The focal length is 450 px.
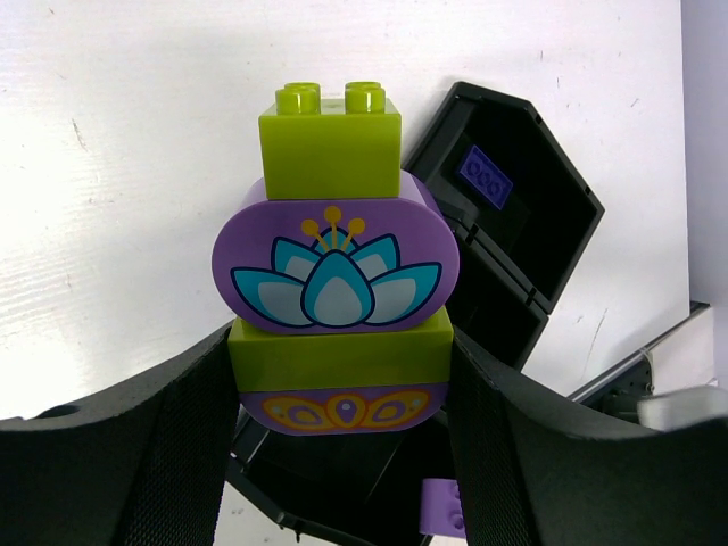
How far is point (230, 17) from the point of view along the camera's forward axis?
309 mm

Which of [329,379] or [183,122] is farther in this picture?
[183,122]

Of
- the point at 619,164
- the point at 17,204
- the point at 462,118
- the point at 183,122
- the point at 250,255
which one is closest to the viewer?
the point at 250,255

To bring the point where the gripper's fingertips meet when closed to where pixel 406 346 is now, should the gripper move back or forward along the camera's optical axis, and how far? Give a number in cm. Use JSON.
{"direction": "back", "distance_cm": 2.4}

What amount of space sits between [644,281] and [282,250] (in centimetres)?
64.8

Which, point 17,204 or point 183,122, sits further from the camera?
point 183,122

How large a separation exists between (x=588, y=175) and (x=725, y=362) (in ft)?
1.49

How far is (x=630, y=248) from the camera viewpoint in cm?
58.6

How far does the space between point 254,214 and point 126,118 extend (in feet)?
0.78

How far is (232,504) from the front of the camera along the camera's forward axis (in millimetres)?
350

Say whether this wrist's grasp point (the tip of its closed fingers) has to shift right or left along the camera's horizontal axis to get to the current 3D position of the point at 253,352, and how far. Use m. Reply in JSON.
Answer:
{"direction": "left", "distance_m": 0.025}

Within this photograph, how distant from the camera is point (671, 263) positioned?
0.64 metres

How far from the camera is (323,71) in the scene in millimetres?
348

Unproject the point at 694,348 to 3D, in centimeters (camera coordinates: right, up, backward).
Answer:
(51.9, -11.4, -68.8)

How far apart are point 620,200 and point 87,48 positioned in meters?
0.58

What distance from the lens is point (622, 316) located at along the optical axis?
593 mm

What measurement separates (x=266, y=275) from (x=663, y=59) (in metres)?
0.68

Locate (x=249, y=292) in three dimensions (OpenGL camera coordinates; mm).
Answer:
(-29, -4, -115)

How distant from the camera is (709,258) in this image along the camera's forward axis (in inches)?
26.67

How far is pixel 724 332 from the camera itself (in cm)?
70.0

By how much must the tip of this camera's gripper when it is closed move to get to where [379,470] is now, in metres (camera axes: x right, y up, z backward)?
(0.022, -0.163, -0.262)

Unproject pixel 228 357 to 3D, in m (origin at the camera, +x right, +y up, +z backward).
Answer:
(-0.037, -0.023, -0.122)

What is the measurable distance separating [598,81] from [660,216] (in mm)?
225

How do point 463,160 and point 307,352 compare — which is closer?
point 307,352

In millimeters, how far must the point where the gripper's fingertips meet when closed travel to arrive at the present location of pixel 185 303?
205

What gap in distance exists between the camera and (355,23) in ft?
1.17

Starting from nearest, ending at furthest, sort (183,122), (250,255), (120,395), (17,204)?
(120,395) < (250,255) < (17,204) < (183,122)
